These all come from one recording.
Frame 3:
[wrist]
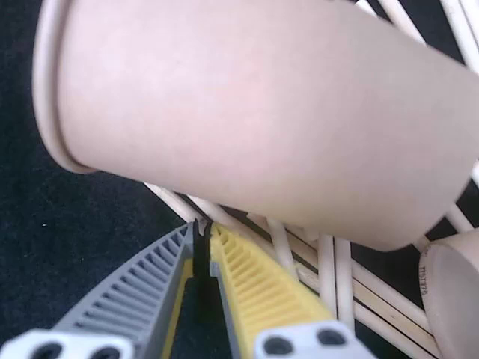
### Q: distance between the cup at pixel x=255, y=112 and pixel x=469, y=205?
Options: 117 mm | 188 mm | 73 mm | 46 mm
117 mm

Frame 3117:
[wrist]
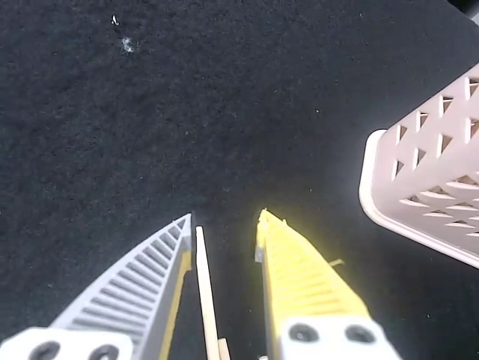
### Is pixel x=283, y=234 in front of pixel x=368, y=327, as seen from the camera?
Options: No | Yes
No

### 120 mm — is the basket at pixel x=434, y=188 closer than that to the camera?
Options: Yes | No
No

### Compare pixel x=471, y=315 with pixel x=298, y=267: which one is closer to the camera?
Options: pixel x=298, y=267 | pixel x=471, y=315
pixel x=298, y=267

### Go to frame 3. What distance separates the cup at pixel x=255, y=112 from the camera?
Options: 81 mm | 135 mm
81 mm

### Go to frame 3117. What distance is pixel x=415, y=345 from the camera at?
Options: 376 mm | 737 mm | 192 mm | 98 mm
192 mm

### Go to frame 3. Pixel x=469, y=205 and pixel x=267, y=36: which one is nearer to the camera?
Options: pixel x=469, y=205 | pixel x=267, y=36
pixel x=267, y=36

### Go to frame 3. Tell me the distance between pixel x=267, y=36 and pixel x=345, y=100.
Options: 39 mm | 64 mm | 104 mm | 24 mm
24 mm

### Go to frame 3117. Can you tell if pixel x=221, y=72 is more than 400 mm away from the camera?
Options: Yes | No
No

